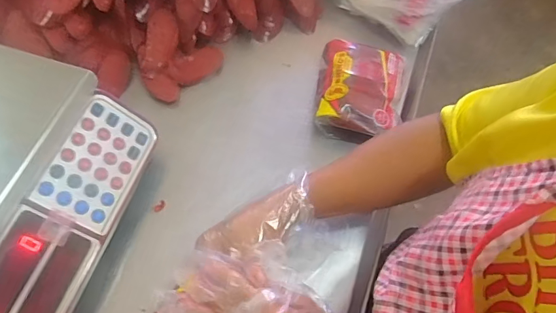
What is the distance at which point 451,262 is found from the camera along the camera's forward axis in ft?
0.901

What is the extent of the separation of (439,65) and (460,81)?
135 millimetres

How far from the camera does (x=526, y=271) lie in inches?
9.47

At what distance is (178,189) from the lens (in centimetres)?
49.5

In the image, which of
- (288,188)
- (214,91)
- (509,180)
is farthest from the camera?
(214,91)

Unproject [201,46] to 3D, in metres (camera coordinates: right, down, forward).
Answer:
(-0.109, -0.156, 0.610)

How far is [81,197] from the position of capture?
1.362ft

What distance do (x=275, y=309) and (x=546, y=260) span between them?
0.606 ft

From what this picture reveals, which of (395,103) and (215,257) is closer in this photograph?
(215,257)

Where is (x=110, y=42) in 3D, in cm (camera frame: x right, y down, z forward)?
(-21.9, -14.8, 56.0)

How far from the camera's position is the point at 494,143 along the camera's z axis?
0.310 metres

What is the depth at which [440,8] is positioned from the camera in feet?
1.959

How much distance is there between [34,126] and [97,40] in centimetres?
19.0

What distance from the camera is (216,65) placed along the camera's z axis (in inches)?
22.91

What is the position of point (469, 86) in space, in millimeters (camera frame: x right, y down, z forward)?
(906, -330, 2026)

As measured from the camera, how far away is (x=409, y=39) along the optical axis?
0.619 metres

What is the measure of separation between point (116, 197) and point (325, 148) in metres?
0.254

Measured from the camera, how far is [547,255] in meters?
0.230

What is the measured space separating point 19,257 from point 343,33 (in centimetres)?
49.7

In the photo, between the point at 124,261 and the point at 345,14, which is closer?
the point at 124,261

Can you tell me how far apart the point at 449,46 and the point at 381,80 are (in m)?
1.620

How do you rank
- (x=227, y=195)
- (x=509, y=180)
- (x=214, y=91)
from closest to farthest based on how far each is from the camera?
(x=509, y=180) → (x=227, y=195) → (x=214, y=91)

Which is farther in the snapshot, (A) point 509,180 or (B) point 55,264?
(B) point 55,264
